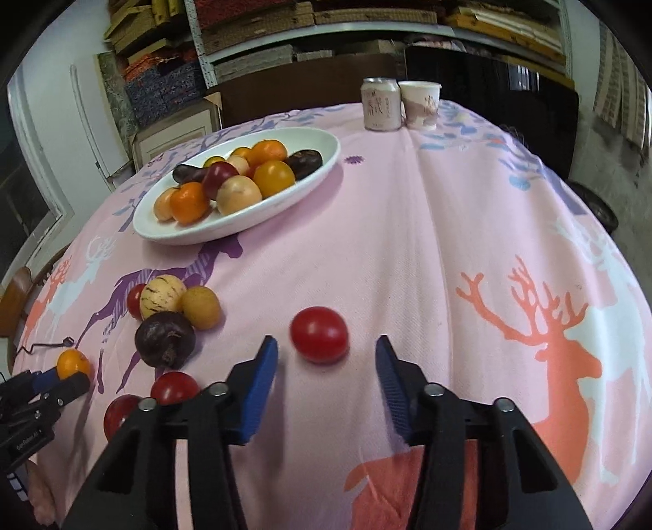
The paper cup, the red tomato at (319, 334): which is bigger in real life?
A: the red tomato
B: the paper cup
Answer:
B
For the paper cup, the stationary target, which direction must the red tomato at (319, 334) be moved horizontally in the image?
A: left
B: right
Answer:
B
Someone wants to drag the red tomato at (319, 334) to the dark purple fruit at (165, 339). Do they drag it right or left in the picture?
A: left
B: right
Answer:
A
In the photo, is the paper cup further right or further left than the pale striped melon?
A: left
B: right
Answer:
B
